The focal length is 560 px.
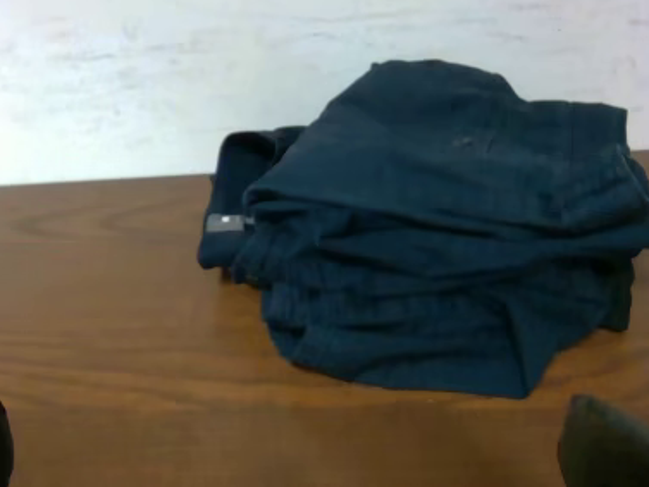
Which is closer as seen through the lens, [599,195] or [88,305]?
[599,195]

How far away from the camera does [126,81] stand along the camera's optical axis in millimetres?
577

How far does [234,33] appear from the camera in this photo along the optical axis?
54.9 centimetres

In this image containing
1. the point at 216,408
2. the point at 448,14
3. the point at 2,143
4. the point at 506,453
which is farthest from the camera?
the point at 2,143

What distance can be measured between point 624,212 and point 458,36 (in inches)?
10.95

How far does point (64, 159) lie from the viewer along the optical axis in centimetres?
62.4

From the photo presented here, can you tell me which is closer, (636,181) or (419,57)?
(636,181)

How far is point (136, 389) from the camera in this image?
0.338 m

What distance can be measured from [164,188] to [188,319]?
0.791 ft

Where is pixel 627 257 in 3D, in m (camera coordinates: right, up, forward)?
(0.181, -0.008, 0.350)

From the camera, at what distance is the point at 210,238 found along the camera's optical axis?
403mm

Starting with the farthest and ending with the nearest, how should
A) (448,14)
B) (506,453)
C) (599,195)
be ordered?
(448,14), (599,195), (506,453)

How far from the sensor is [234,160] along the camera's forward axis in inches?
18.99

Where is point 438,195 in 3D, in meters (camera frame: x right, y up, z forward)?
(0.070, 0.030, 0.356)

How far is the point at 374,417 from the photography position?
314mm

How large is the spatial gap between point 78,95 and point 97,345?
0.330 m

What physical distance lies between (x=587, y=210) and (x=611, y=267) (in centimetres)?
4.2

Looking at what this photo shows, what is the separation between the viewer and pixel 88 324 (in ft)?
1.304

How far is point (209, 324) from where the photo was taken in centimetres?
39.0

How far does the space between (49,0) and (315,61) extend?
275 mm

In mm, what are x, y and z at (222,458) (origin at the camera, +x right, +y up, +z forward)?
(-54, -114, 293)

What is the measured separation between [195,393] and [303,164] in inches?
6.42
